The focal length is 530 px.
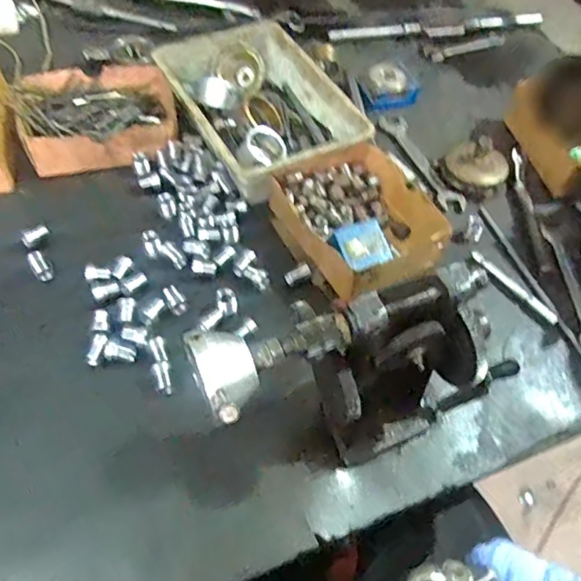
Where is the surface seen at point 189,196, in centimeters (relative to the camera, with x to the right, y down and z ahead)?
(-11.2, -10.4, 59.1)

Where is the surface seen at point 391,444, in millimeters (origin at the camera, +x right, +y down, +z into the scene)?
(86, 132, 455)

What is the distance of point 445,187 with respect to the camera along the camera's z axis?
0.645 meters

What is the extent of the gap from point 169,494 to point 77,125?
431 millimetres

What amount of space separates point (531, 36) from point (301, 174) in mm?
569

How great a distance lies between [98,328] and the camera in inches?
18.89

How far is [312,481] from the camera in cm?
43.2

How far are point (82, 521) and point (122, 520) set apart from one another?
0.096 ft

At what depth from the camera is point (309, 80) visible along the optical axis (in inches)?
26.07

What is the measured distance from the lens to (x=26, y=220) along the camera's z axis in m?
0.582

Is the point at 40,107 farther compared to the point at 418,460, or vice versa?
the point at 40,107

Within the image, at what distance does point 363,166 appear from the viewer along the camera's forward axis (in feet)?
2.001

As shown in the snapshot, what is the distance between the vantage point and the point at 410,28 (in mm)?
848

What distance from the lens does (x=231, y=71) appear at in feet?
2.308

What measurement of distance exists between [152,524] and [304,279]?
26.5 cm

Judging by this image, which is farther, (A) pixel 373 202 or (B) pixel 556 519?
(B) pixel 556 519

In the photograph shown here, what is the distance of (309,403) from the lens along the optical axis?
1.507 ft

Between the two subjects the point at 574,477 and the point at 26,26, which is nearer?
the point at 26,26

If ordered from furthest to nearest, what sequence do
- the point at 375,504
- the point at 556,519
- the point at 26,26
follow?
the point at 556,519 > the point at 26,26 > the point at 375,504

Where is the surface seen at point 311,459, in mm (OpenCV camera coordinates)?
(17, 140, 441)

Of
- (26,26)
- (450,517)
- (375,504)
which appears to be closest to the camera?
(375,504)

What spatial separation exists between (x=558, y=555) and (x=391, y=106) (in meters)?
0.891

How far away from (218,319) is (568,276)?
1.254 feet
